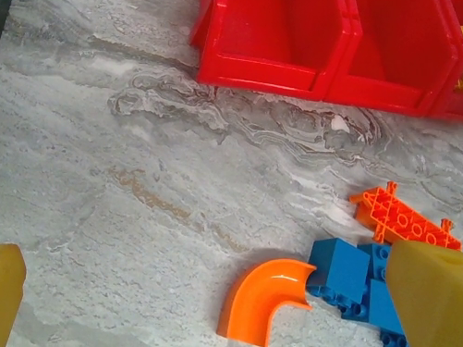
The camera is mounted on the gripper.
If the camera pans steadily, which direction, right or left, keeps the blue brick at (338, 278) in view the longest?
A) right
B) left
A)
Would packing the curved orange arch away shrink the tally of items left of the gripper in the camera's view?
A) no
B) yes
A)
